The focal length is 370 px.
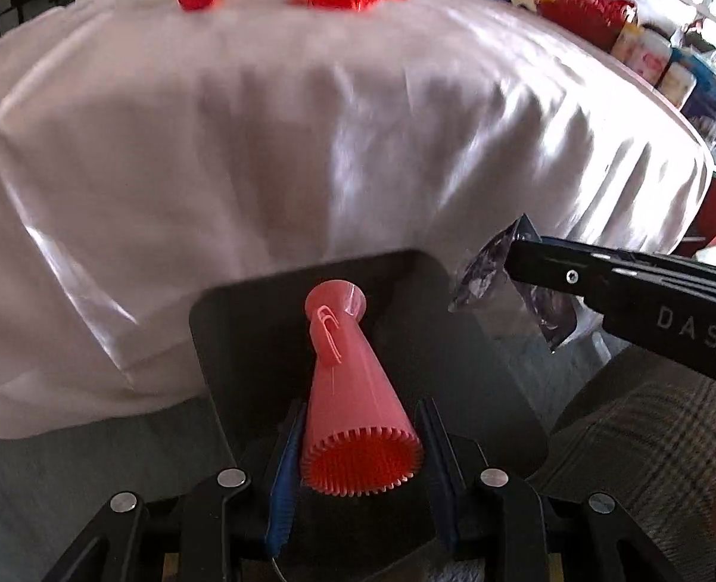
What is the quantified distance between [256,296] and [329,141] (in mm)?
111

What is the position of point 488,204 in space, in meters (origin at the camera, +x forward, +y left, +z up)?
(0.232, -0.087, 0.059)

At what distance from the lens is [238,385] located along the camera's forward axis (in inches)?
7.45

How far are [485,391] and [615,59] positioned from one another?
59.3 cm

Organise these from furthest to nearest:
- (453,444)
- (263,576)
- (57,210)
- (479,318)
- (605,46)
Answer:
1. (605,46)
2. (479,318)
3. (263,576)
4. (57,210)
5. (453,444)

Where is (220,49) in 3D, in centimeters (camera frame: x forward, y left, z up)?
(12.0, 5.7, 10.1)

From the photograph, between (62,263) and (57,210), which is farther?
(62,263)

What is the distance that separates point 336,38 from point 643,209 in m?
0.293

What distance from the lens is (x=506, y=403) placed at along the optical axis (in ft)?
0.728

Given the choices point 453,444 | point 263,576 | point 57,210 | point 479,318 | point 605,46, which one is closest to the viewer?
point 453,444

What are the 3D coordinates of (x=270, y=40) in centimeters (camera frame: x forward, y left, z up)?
(13.0, 3.8, 11.0)

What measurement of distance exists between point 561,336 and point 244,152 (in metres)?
0.159

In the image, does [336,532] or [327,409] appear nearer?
[327,409]

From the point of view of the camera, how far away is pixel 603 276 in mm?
95

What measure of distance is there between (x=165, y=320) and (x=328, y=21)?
20.6cm

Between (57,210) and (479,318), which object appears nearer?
(57,210)

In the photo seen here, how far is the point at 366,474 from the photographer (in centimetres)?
10.2

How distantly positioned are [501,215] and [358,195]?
0.108m

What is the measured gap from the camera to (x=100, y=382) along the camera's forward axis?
0.221 m

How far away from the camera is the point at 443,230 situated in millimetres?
256

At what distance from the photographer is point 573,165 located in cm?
20.2

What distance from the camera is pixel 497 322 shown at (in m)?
0.359

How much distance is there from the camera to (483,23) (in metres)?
0.259
